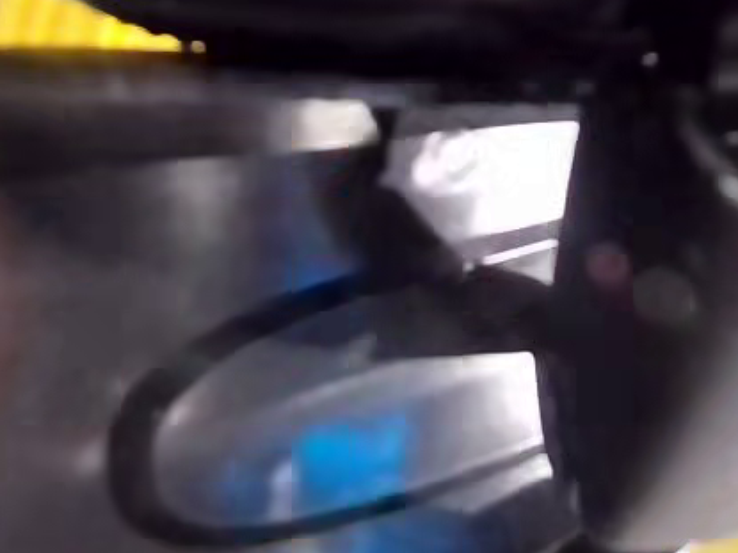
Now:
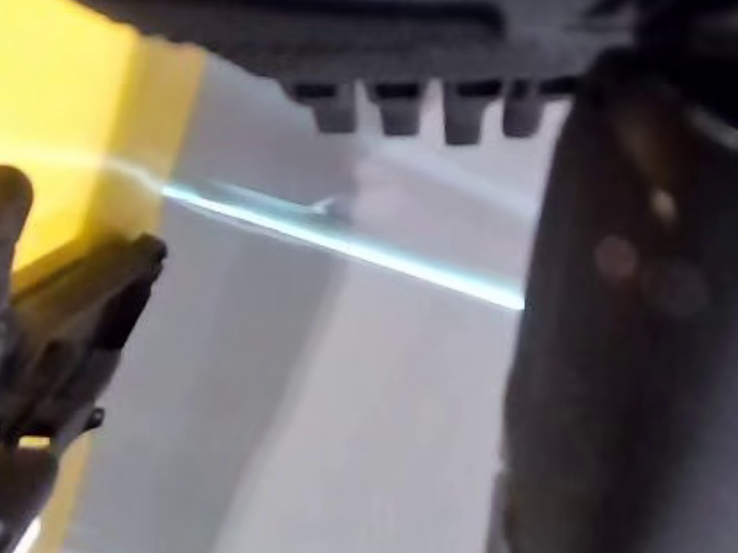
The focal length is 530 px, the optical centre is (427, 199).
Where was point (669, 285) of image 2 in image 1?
on the gripper
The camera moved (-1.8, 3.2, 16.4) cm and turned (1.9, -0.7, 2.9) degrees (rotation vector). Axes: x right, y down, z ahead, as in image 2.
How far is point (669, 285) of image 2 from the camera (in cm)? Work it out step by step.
Same point in image 1: it moves with the camera, so can't triangulate
Depth by eye ≈ 4.8 cm
